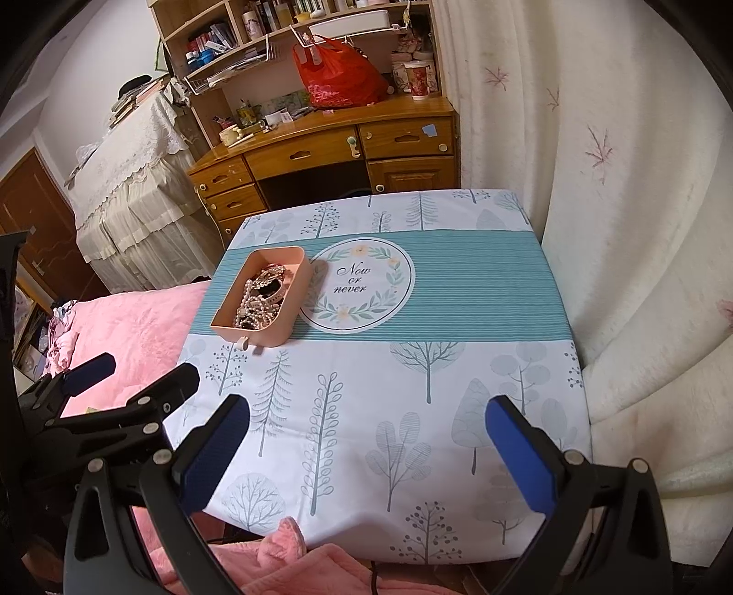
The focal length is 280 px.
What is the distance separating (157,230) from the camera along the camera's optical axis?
3.822ft

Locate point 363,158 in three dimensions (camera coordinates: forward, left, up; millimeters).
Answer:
(940, 19, 592)

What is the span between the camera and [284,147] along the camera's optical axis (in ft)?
2.991

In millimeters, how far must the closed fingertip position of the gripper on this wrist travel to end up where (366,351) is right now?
249

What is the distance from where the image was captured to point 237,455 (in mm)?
323

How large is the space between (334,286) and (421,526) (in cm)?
37.2

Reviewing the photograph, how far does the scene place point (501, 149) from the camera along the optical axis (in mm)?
524

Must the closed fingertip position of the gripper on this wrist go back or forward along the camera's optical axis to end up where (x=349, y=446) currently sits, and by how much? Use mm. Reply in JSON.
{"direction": "forward", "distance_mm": 179}

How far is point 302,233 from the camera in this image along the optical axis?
1.839ft

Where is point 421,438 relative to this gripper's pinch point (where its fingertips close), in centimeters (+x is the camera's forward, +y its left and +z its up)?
(16.8, -6.1, -10.7)

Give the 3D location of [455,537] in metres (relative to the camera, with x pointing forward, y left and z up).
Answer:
(0.223, -0.095, -0.243)

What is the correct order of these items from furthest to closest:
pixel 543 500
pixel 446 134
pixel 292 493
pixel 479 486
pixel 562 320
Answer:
pixel 446 134, pixel 562 320, pixel 292 493, pixel 479 486, pixel 543 500

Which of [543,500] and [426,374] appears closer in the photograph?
[543,500]

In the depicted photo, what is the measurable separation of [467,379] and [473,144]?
58.0cm

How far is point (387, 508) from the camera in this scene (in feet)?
0.847

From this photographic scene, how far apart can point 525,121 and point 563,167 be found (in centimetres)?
17.3

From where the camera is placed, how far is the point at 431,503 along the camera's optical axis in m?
0.252

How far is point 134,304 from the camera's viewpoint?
0.799 metres

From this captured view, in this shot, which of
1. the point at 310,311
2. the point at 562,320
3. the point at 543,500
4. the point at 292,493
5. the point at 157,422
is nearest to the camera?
the point at 543,500

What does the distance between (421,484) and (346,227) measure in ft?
1.529

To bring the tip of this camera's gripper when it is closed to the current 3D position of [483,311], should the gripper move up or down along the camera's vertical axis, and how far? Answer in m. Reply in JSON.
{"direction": "up", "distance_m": 0.042}

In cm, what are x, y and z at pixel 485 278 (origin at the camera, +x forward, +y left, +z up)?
(40.5, -18.2, 5.5)

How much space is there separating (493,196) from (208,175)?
116.7 centimetres

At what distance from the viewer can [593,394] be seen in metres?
0.251

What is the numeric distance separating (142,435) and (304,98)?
161.3cm

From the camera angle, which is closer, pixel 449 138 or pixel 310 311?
pixel 310 311

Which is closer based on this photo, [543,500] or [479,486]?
[543,500]
